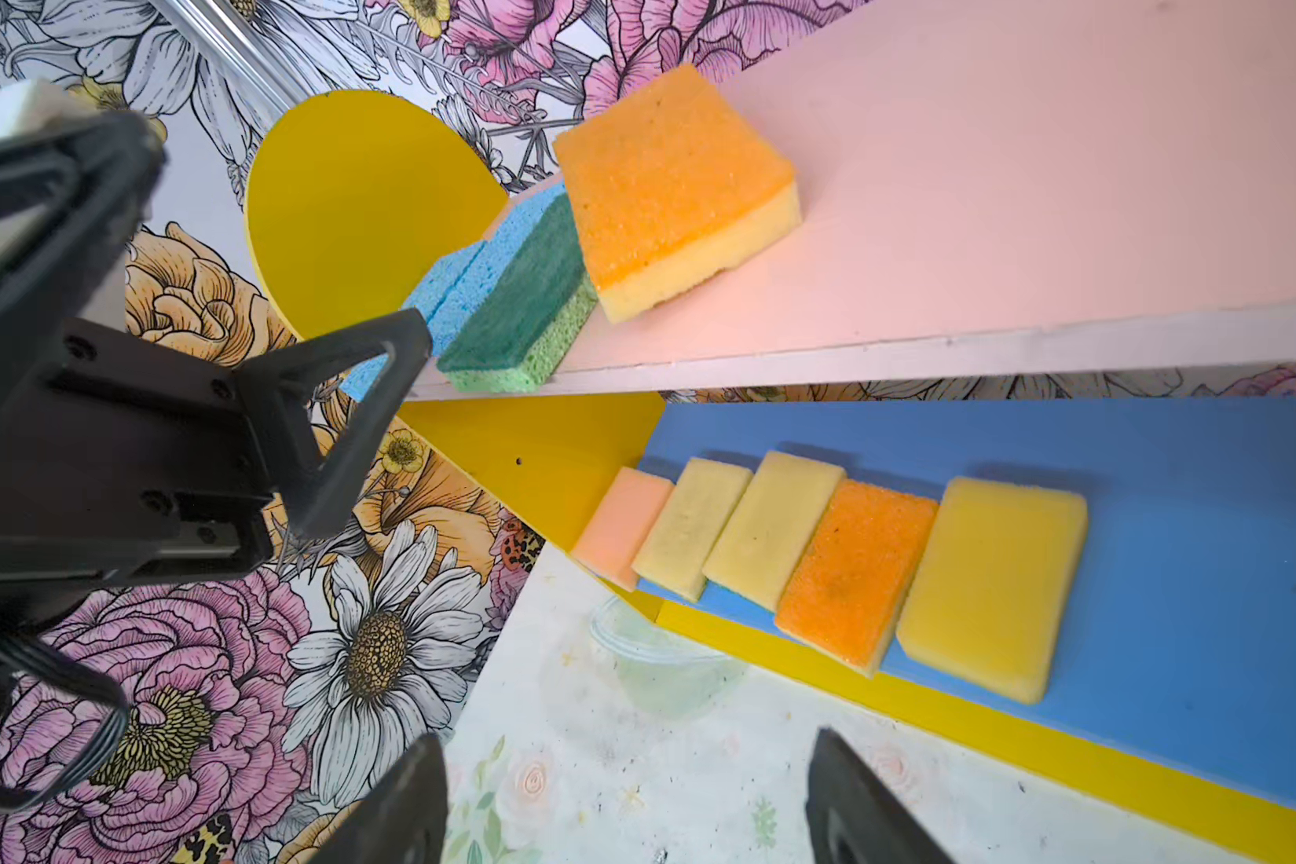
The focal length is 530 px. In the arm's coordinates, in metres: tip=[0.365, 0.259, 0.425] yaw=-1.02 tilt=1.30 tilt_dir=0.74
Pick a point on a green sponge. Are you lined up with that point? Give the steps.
Green sponge: at (511, 343)
Where the gripper would land if lowered straight down: (649, 776)
Error right in the image ≈ -0.048 m
Error up in the image ≈ 0.154 m
Image right, in the arm's axes = (cos(yaw), sin(yaw)) = (cos(-1.02), sin(-1.02)) = (0.523, -0.852)
Image up, in the arm's axes = (-sin(yaw), cos(yaw)) = (0.852, 0.523)
Move = error right × image right + error up × image up = -0.048 × (0.523, -0.852) + 0.154 × (0.852, 0.523) = (0.106, 0.121) m
Target = tip + move = (0.365, 0.259) + (0.106, 0.121) = (0.471, 0.380) m
Distance to move = √(0.106² + 0.121²) = 0.161 m
Lined up (within 0.02 m)? 0.161 ≥ 0.02, so no
